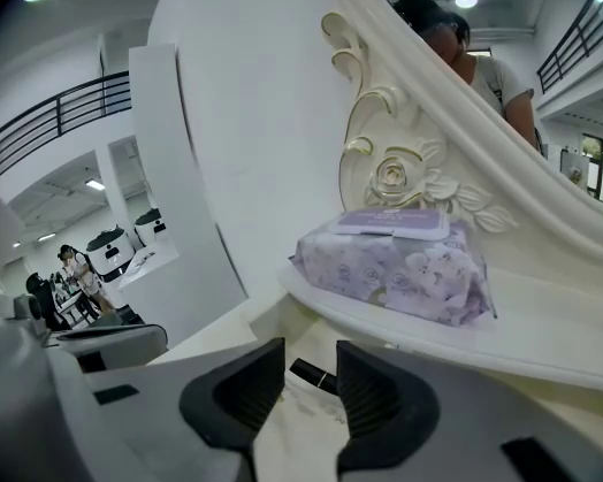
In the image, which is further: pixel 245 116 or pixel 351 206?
pixel 245 116

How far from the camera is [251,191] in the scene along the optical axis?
1.672 feet

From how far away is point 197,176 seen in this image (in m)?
0.80

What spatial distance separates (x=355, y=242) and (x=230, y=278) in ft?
3.35

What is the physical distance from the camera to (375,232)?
123 millimetres

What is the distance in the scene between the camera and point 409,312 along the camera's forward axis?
0.12 m

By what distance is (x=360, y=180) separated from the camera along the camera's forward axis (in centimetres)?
21.5

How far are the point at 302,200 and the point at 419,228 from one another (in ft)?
0.92

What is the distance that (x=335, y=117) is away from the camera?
23.8 centimetres

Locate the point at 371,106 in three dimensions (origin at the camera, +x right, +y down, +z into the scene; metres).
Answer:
(0.075, -0.153, 0.162)

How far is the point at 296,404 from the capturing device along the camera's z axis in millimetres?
136

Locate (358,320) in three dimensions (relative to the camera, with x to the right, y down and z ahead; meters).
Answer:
(0.047, 0.066, 0.132)

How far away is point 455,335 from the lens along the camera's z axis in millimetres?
88

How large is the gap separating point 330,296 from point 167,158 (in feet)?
3.15

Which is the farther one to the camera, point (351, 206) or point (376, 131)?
point (351, 206)

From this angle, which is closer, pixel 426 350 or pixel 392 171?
pixel 426 350

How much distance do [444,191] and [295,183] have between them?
27.6 cm

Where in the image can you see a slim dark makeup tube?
(311, 373)
